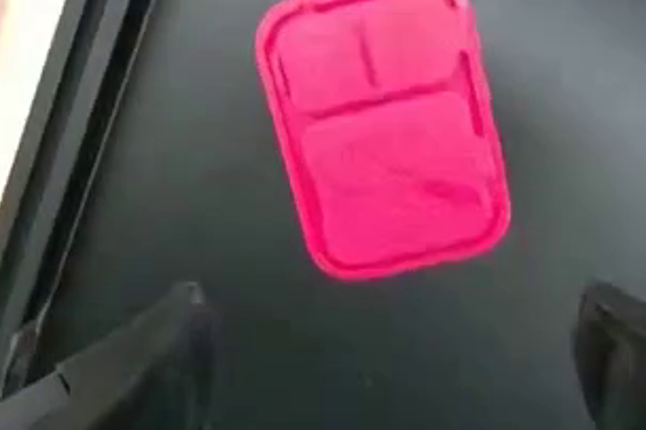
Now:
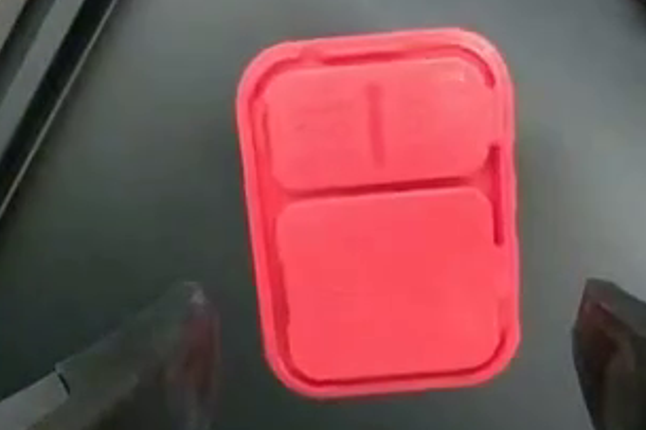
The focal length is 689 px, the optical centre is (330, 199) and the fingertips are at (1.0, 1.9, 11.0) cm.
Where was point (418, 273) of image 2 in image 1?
[418, 167]
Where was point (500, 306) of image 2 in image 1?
[489, 185]
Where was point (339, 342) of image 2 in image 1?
[363, 232]
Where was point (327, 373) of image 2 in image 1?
[357, 259]
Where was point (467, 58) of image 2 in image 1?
out of view
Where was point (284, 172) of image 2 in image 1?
[300, 100]
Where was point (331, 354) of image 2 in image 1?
[358, 243]
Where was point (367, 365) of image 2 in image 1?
[387, 248]
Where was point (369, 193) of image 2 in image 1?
[369, 108]
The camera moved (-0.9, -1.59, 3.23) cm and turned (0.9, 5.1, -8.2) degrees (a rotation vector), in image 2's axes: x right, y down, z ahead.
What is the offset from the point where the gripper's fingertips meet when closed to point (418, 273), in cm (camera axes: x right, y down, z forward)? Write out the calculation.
Match in image 1: (418, 167)
Lens distortion: small
Without the rotation = (418, 167) rotated by (-0.9, -5.1, 8.2) degrees = (359, 186)
Disparity in y = 186 - 273 = -87 px
Pixels from centre = 186 - 199 = -13 px
Depth = (focal length * move down - pixels from centre * move ahead) / disparity = (689 * (-1.59) - (-13) * 3.23) / (-87) = (-1095.51 - (-41.99)) / (-87) = -1053.52 / (-87) = 12.1 cm
Right of the camera = (x - centre x) * depth / focal length = (418 - 330) * 12.1 / 689 = 1.5 cm
Down from the camera = (y - centre y) * depth / focal length = (273 - 199) * 12.1 / 689 = 1.3 cm
Offset = (right, down, depth) - fingertips = (1.5, 1.3, 12.1) - (1.0, 1.9, 11.0) = (0.5, -0.6, 1.1) cm
Between the fingers? maybe
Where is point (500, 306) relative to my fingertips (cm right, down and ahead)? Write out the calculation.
Match in image 1: (489, 185)
Lens distortion: small
Without the rotation = (489, 185) rotated by (-0.9, -5.1, 8.2) degrees = (425, 214)
Disparity in y = 214 - 306 = -92 px
Pixels from centre = 214 - 199 = 15 px
Depth = (focal length * move down - pixels from centre * move ahead) / disparity = (689 * (-1.59) - 15 * 3.23) / (-92) = (-1095.51 - 48.45) / (-92) = -1143.96 / (-92) = 12.4 cm
Right of the camera = (x - centre x) * depth / focal length = (500 - 330) * 12.4 / 689 = 3.1 cm
Down from the camera = (y - centre y) * depth / focal length = (306 - 199) * 12.4 / 689 = 1.9 cm
Offset = (right, down, depth) - fingertips = (3.1, 1.9, 12.4) - (1.0, 1.9, 11.0) = (2.1, 0.0, 1.4) cm
Between the fingers? maybe
